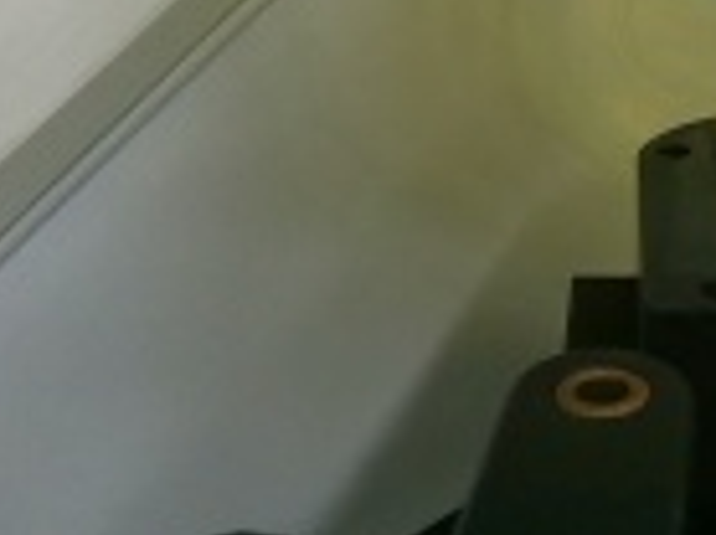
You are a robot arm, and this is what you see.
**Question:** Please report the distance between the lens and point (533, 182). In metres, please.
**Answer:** roughly 0.128 m

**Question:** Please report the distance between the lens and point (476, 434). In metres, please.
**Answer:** roughly 0.116 m

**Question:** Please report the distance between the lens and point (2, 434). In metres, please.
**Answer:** roughly 0.119 m

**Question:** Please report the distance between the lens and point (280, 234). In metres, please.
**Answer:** roughly 0.127 m

